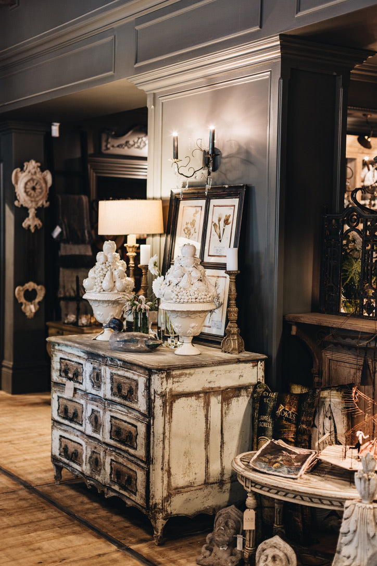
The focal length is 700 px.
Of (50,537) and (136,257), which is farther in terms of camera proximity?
(136,257)

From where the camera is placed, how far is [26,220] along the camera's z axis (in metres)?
6.88

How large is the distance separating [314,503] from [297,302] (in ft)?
4.09

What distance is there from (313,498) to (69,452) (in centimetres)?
177

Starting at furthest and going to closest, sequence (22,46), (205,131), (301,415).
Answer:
(22,46), (205,131), (301,415)

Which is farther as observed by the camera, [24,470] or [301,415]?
[24,470]

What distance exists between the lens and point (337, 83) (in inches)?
156

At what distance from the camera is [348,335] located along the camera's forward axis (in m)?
3.58

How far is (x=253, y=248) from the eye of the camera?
154 inches

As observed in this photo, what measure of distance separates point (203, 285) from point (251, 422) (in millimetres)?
777

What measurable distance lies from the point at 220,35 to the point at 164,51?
1.77 ft

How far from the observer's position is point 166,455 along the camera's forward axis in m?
3.46

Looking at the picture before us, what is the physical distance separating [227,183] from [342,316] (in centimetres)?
104

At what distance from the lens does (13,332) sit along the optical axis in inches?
273

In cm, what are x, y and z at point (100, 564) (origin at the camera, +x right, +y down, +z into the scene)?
(-41, 130, 323)

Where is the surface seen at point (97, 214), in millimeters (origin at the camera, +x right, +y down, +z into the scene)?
(-919, -683, 7004)

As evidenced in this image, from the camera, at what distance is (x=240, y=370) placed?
3682 mm

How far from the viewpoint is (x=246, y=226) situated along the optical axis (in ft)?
12.9

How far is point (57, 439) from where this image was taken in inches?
169

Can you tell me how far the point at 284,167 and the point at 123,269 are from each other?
120cm

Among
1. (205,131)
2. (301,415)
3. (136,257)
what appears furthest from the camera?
(136,257)

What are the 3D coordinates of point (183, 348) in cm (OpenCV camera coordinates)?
(-3, 35, 373)
